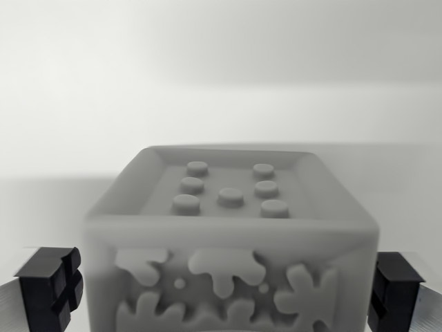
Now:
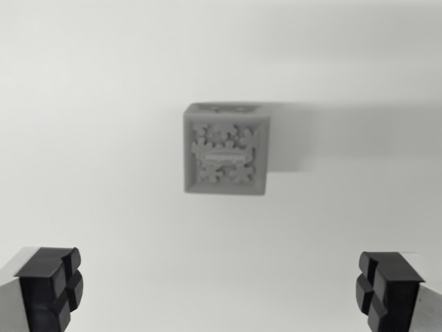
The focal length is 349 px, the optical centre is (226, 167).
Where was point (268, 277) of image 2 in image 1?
out of view
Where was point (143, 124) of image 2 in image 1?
[34, 195]
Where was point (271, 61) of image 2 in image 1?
[340, 45]
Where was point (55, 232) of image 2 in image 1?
out of view
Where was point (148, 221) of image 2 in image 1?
out of view
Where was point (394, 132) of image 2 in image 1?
out of view
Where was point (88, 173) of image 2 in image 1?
out of view
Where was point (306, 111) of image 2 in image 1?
[416, 164]
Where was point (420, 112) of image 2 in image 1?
out of view
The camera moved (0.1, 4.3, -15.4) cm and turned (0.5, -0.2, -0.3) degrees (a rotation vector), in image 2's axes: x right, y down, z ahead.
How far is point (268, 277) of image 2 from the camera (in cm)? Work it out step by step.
Same point in image 1: out of view, so can't triangulate
Depth ≈ 31.0 cm
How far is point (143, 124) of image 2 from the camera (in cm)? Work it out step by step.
Same point in image 1: (34, 195)
Lens distortion: small
Corrected for the turn = (34, 195) rotated by (-0.5, 0.2, 0.3) degrees = (35, 197)
Shift in x = 35 − 143 = -108 px
Pixels from centre = 35 − 226 = -191 px
Depth = (focal length × move right − pixels from centre × move ahead) ÷ shift = (349 × 0.1 − (-191) × (-15.4)) ÷ (-108) = (34.9 − 2941.4) ÷ (-108) = -2906.5 ÷ (-108) = 26.9 cm
